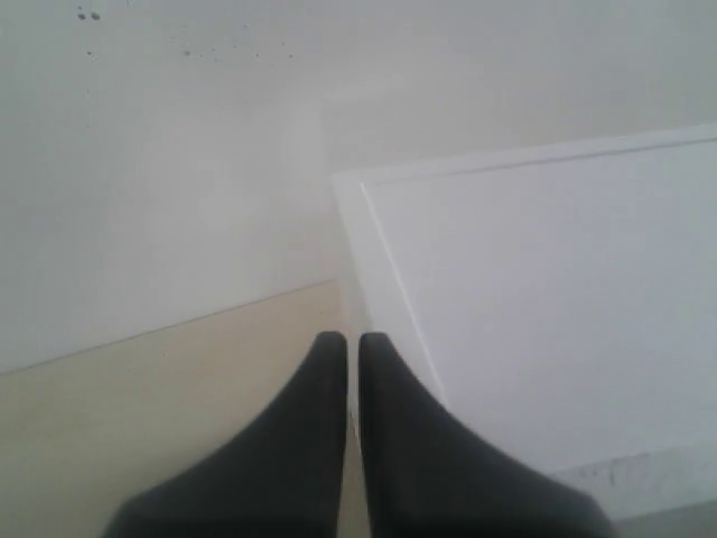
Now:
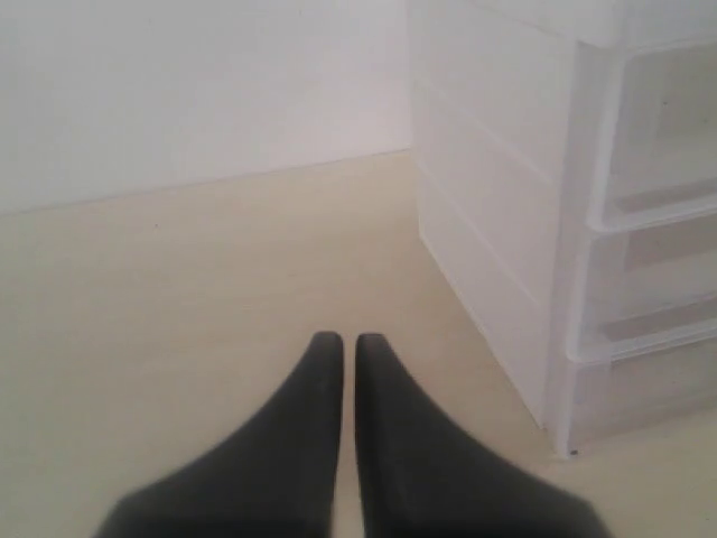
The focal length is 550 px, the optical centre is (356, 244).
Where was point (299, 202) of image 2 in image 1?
[120, 410]
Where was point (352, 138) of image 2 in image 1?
[186, 304]
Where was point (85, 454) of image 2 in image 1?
out of view
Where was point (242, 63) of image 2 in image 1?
[37, 250]
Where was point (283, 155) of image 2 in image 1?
[103, 332]
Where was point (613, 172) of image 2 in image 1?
out of view
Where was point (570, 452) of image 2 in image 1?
out of view
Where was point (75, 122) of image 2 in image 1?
out of view
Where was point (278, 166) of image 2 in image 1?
[97, 344]
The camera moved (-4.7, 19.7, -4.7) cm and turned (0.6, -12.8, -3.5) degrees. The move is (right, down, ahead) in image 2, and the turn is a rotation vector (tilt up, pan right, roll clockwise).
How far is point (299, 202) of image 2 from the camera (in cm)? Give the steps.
Match in image 1: (120, 410)
Lens distortion: small
Without the rotation = (120, 410) rotated by (-0.6, 12.8, 3.5) degrees = (245, 395)
Disparity in y = 395 - 202 = 193 px
Pixels from centre = 395 - 244 = 151 px
Depth = (focal length * move down - pixels from centre * move ahead) / disparity = (550 * 19.7 - 151 * (-4.7)) / 193 = (10835 - (-709.7)) / 193 = 11544.7 / 193 = 59.8 cm
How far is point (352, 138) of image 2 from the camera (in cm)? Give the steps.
Match in image 1: (186, 304)
Lens distortion: small
Without the rotation = (186, 304) rotated by (-0.6, 12.8, 3.5) degrees = (310, 301)
Disparity in y = 301 - 138 = 163 px
Pixels from centre = 301 - 244 = 57 px
Depth = (focal length * move down - pixels from centre * move ahead) / disparity = (550 * 19.7 - 57 * (-4.7)) / 163 = (10835 - (-267.9)) / 163 = 11102.9 / 163 = 68.1 cm
